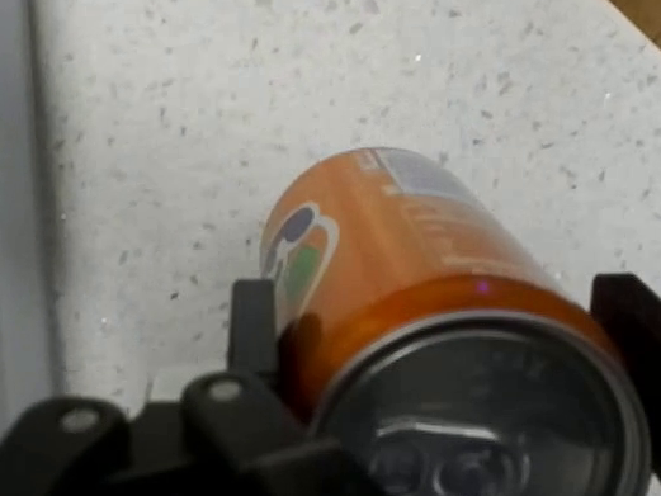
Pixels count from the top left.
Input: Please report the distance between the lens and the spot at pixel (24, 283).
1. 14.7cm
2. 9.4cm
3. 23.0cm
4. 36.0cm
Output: 3
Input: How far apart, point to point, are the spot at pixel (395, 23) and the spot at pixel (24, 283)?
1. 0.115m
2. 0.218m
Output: 1
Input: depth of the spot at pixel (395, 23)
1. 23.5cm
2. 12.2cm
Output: 1
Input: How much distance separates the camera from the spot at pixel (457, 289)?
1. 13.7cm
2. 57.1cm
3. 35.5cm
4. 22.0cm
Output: 1
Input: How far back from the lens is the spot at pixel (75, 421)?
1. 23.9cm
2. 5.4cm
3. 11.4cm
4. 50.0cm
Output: 3
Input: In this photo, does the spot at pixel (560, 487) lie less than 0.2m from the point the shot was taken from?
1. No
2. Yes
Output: 2
